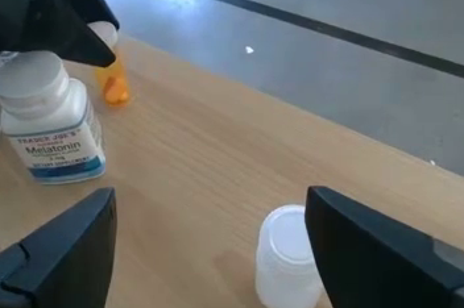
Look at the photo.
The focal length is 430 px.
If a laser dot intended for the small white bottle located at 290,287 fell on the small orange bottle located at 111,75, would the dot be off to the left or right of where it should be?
left
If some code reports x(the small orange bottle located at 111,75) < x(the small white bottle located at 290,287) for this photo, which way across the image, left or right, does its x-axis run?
right
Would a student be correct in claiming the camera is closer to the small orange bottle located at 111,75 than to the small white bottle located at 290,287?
no
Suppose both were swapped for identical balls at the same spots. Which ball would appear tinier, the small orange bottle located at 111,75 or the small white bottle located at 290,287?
the small orange bottle
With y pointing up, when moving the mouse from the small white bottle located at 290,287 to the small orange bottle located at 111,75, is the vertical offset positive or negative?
positive
